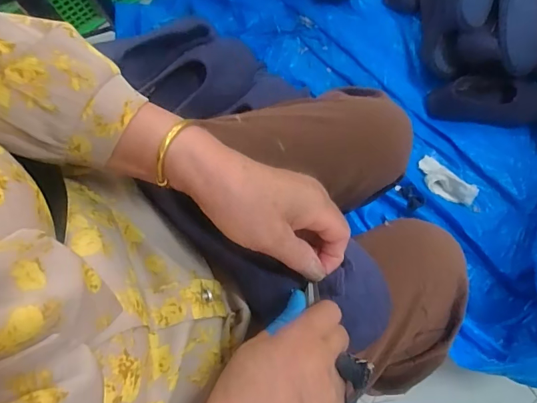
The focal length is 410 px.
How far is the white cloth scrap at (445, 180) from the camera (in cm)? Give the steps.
Opposite edges: (418, 165), (473, 202)
True size ~ 14.0 cm
Size in the image = sqrt((473 - 418)**2 + (202 - 165)**2) = 66 px
Depth = focal length * true size / size in the image = 410 * 14.0 / 66 = 87.0 cm
